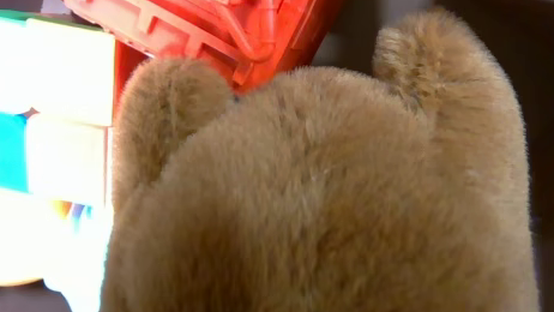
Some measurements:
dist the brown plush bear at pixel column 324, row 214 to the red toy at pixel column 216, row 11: 57 millimeters.
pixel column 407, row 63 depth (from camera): 66 millimeters.
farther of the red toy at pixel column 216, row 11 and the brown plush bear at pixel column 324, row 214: The red toy.
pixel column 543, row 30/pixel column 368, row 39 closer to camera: Pixel column 543, row 30.
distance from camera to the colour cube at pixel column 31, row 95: 112 millimeters.
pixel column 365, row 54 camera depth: 130 millimeters.
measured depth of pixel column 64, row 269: 139 millimeters.
